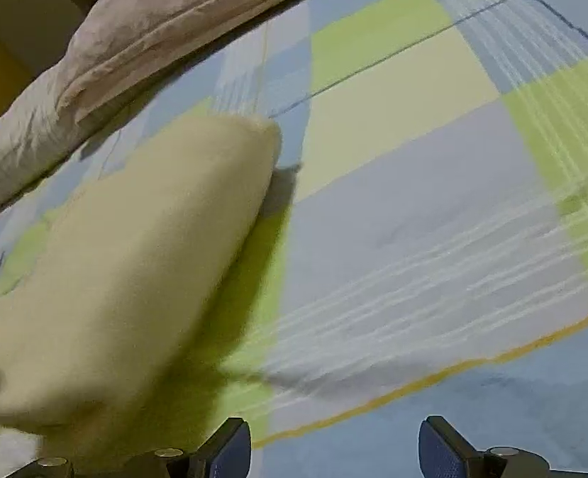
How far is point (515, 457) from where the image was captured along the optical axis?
86 millimetres

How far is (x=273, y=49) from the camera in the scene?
0.659 meters

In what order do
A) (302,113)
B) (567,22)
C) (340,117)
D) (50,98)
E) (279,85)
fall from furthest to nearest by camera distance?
(50,98)
(279,85)
(302,113)
(340,117)
(567,22)

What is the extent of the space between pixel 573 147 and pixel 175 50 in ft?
2.353

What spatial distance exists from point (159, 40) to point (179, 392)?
0.677m

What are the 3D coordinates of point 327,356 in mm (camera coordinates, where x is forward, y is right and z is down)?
(231, 15, 52)

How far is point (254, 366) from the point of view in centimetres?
25.4

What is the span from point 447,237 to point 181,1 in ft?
2.279

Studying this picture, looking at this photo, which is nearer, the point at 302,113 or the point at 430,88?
the point at 430,88

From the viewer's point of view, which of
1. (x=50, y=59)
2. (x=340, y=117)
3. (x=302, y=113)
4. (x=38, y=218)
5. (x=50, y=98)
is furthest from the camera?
(x=50, y=59)

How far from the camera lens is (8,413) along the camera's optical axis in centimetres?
22.6

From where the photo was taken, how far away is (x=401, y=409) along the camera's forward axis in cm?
18.9

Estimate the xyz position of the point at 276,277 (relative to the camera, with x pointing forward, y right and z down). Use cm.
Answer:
(29.6, -1.0, 2.1)

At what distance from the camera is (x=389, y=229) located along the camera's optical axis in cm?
27.1

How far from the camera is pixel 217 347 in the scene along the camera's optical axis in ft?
0.925

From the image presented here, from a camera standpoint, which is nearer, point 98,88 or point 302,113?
point 302,113

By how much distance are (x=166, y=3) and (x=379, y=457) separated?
78.6cm

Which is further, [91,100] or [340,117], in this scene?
[91,100]

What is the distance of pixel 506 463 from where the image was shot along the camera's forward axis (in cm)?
8.4

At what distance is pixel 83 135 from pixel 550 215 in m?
0.913

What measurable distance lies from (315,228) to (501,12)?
0.839 feet

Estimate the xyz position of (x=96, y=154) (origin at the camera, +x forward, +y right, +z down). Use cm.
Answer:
(85.7, -33.6, -15.0)

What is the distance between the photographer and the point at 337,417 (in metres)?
0.204
